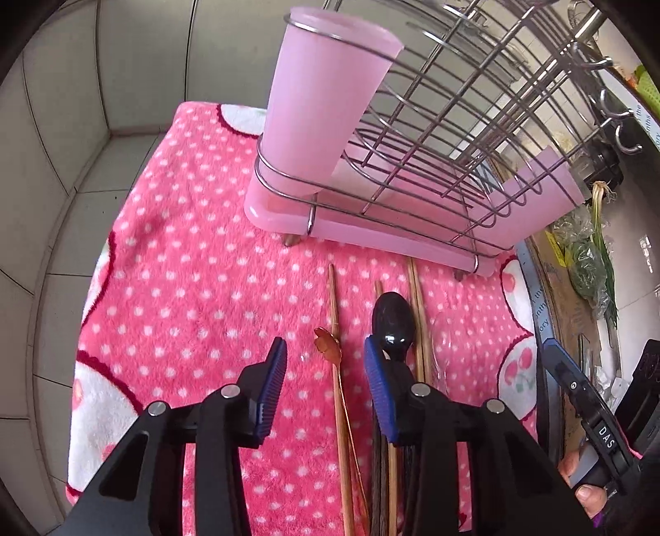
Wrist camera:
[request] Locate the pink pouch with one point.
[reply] Pink pouch not found
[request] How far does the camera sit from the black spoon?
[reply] Approx. 193 mm
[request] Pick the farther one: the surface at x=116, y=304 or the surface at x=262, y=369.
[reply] The surface at x=116, y=304
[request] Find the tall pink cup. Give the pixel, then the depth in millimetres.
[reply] x=325, y=95, 103 mm
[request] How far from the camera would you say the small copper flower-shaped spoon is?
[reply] Approx. 174 mm
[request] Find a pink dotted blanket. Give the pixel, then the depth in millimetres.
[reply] x=185, y=268, 169 mm
